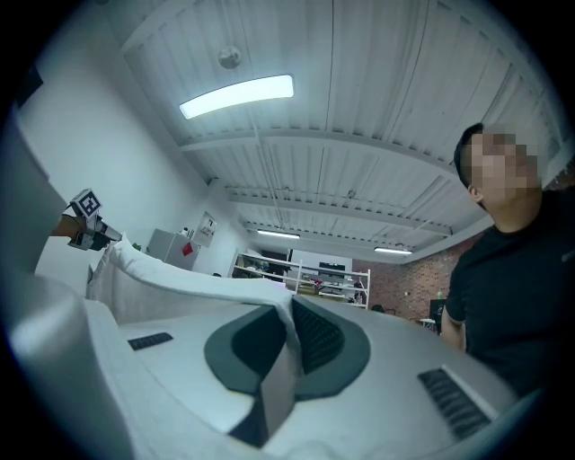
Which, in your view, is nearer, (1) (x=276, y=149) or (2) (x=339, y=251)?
(1) (x=276, y=149)

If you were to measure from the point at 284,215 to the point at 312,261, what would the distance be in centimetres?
275.7

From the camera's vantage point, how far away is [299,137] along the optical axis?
127.9cm

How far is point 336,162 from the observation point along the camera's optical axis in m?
1.674

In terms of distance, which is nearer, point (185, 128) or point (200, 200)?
point (185, 128)

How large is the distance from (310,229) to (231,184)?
2395 mm

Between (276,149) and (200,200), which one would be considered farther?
(200,200)

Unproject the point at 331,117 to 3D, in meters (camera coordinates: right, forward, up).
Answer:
(0.440, 1.147, 1.179)

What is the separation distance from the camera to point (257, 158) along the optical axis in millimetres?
1887

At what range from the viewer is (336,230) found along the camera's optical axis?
3.560 metres

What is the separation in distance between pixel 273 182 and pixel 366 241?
319.1 centimetres

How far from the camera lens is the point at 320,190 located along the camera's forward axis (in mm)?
2288

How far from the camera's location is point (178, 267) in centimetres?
140.1

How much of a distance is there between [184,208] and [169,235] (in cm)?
76.1

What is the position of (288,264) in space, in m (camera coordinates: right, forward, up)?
(-0.039, 3.713, -1.013)

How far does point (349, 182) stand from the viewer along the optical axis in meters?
1.955

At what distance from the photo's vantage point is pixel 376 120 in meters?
1.034
